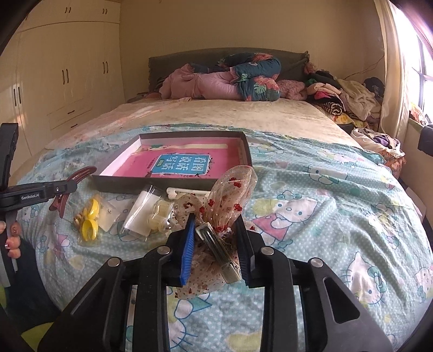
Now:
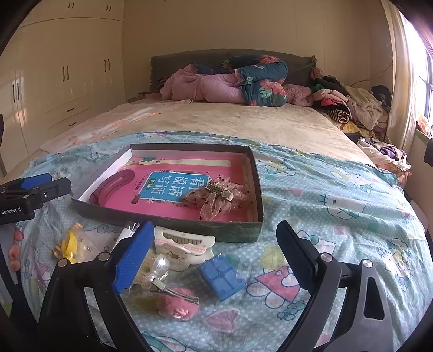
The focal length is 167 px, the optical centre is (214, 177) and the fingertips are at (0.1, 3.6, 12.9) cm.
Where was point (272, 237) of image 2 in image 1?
[263, 195]
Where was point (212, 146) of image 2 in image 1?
[211, 133]
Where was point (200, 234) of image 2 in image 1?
[204, 190]
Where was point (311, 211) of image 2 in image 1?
[295, 176]
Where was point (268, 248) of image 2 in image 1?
[259, 201]
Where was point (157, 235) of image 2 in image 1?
[170, 192]
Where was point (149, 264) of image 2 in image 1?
[165, 210]
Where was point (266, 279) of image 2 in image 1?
[258, 221]
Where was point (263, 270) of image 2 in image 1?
[256, 216]
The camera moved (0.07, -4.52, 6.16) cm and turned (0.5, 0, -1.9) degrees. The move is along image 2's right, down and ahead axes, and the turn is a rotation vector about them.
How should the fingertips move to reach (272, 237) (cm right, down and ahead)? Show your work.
In image 1: (263, 195)
Lens distortion: too large to triangulate
Estimated depth ~ 20.0 cm
Right of the camera ~ 7.6 cm
Down from the camera ~ 7.9 cm
Offset = (right, down, depth) - fingertips = (7.6, 7.9, 20.0) - (0.1, 3.6, 12.9) = (7.5, 4.3, 7.1) cm
If I closed now, would that point be between the fingertips? no
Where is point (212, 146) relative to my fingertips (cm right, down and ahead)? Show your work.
In image 1: (211, 133)
Lens distortion: too large to triangulate
Estimated depth ~ 37.4 cm
Right of the camera ~ -0.7 cm
Down from the camera ~ -7.0 cm
Offset = (right, down, depth) - fingertips = (-0.7, -7.0, 37.4) - (0.1, 3.6, 12.9) = (-0.8, -10.6, 24.5) cm
If I closed now, would that point be between the fingertips? no
